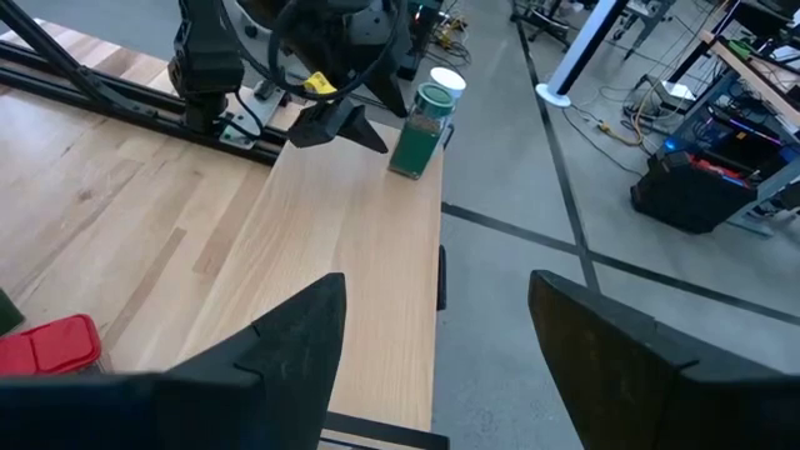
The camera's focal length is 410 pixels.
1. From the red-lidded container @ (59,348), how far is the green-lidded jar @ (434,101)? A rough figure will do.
approx 41 centimeters
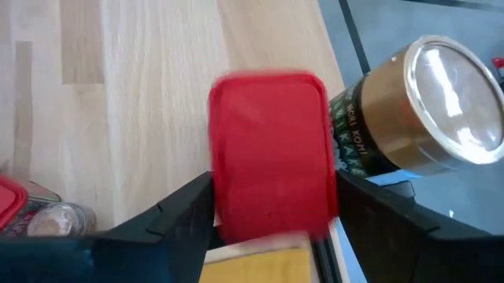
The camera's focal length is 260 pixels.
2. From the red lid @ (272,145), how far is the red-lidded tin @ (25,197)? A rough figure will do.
approx 21 centimeters
